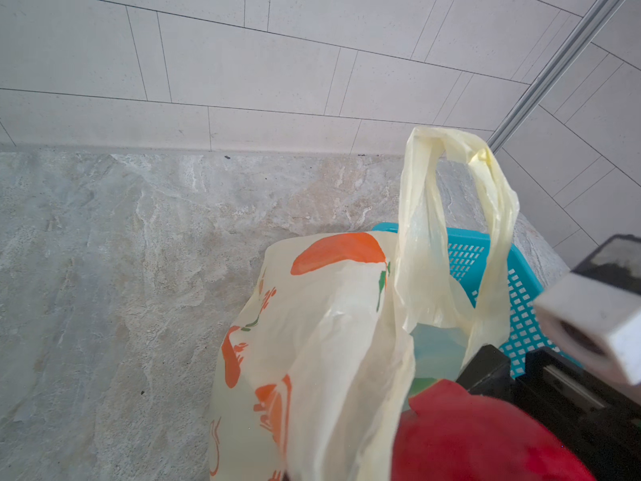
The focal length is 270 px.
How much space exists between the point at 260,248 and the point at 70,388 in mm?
251

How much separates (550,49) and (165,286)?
897mm

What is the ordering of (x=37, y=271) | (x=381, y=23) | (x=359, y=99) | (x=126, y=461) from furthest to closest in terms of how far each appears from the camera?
1. (x=359, y=99)
2. (x=381, y=23)
3. (x=37, y=271)
4. (x=126, y=461)

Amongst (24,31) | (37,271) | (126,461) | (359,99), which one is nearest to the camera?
(126,461)

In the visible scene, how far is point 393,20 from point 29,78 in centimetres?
58.3

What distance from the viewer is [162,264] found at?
360 mm

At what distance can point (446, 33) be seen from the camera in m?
0.528

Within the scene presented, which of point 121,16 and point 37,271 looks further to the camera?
point 121,16

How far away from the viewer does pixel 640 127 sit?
0.543 meters

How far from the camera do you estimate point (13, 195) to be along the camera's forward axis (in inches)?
14.21

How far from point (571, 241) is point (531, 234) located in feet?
0.390

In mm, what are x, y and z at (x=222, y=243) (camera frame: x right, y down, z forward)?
(-147, 5, 402)

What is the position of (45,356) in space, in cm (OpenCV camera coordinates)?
(-28.3, 11.1, 27.3)

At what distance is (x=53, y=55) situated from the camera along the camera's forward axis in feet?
1.310

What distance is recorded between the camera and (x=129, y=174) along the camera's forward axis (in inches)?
16.94

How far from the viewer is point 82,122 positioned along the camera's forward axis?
1.503 ft

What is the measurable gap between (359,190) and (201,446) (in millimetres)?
459

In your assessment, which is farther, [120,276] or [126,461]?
[120,276]

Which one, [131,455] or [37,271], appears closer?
[131,455]

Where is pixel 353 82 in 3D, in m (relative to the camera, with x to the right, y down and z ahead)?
(0.067, -0.296, 0.548)

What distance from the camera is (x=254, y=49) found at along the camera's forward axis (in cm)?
46.4

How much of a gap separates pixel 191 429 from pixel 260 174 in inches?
15.05

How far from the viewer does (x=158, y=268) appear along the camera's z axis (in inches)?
13.99
